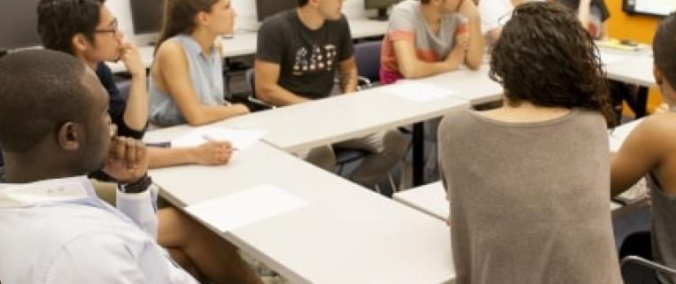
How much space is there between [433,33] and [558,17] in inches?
88.9

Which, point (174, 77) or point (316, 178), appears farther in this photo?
point (174, 77)

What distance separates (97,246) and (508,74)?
35.2 inches

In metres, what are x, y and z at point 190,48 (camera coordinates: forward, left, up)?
(3.02, 0.58, 0.37)

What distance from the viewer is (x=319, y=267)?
68.0 inches

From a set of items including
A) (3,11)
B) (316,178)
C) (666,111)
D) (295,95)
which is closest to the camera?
(666,111)

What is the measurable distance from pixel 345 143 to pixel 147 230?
1800mm

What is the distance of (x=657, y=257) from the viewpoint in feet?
6.49

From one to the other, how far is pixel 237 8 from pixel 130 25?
756mm

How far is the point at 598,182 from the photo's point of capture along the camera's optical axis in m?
1.51

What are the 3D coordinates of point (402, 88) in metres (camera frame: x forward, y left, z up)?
(3.49, -0.30, 0.25)

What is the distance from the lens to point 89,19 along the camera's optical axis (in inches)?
101

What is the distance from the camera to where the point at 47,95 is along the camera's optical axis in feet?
4.13

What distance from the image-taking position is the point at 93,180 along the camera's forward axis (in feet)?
7.63

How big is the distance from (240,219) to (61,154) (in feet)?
2.54

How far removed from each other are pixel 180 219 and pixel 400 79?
179 centimetres

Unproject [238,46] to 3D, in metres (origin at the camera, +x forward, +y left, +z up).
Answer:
(4.79, 0.62, 0.60)

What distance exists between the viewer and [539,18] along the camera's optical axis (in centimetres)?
161

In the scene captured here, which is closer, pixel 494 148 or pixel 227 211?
pixel 494 148

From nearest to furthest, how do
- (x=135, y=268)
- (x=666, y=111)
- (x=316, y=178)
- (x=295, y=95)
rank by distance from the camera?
(x=135, y=268), (x=666, y=111), (x=316, y=178), (x=295, y=95)

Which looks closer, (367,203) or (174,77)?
(367,203)

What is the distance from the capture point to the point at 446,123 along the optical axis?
1583 millimetres

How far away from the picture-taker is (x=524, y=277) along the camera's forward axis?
58.3 inches
